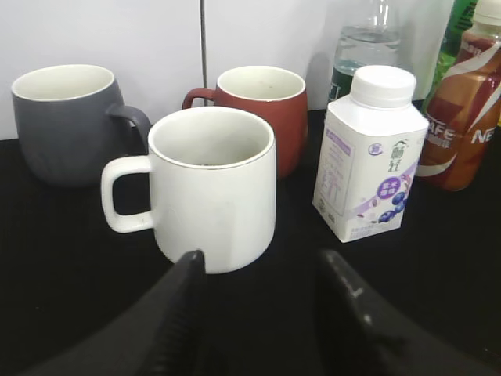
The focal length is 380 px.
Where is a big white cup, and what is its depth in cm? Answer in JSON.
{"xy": [213, 189], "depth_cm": 22.6}
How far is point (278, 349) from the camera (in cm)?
21.5
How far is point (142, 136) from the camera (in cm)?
31.2
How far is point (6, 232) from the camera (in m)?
0.28
